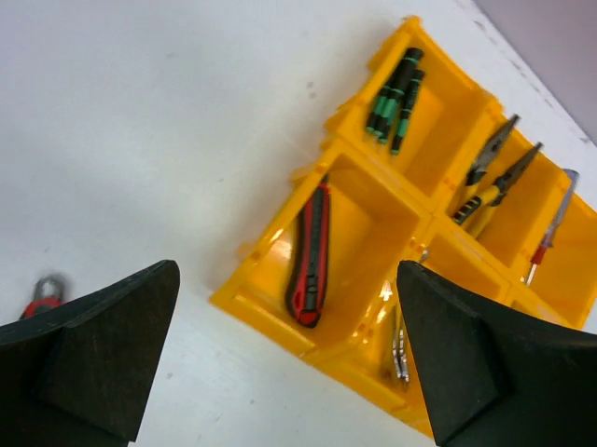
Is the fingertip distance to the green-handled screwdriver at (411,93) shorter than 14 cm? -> no
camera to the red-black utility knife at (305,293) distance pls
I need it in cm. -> approximately 35.3 cm
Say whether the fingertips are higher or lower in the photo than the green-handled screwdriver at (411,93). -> lower
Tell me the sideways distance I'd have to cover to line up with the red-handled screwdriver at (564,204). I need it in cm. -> 31.6 cm to the right
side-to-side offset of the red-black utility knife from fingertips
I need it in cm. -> 1.0 cm to the right
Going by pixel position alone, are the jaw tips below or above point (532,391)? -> above
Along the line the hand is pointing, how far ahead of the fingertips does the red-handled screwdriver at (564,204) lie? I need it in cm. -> approximately 20.7 cm
